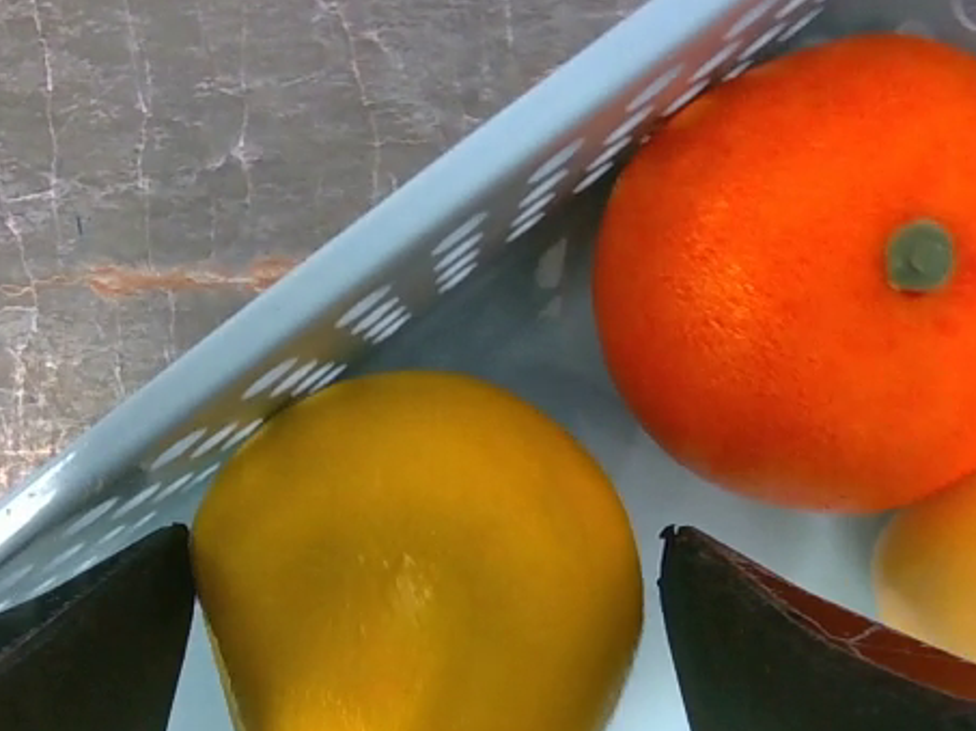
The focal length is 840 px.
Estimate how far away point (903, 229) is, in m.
0.116
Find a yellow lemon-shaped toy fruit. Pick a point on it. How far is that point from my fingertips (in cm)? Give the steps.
Where the fingertips would meet: at (424, 538), depth ≈ 14.9 cm
Yellow lemon-shaped toy fruit: at (416, 602), depth ≈ 11.6 cm
Forward = object depth − fingertip depth = 11.6 − 14.9 = -3.3 cm
Right of the fingertips ≈ -0.1 cm
Down from the fingertips ≈ 0.5 cm
Distance = √(forward² + right² + down²) = √((-3.3)² + (-0.1)² + 0.5²) = 3.3 cm
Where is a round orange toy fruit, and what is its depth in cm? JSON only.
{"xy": [845, 270], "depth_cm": 11.8}
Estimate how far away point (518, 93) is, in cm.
17.0
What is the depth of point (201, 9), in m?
0.168
